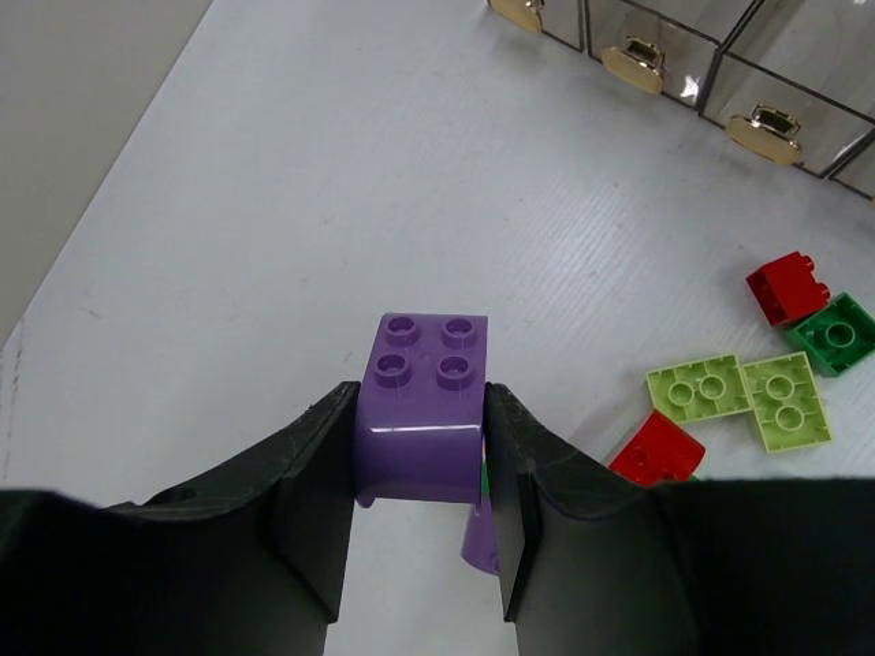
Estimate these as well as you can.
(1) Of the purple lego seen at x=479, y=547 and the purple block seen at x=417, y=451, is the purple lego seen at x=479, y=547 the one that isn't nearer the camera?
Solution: Yes.
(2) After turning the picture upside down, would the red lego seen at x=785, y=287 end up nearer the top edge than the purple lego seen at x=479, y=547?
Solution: No.
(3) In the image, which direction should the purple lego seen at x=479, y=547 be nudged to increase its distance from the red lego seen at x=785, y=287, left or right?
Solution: Left.
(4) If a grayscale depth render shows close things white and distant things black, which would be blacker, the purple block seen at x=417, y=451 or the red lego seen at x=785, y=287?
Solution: The red lego.
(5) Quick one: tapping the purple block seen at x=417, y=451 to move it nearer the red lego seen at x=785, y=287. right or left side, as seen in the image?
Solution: Left.
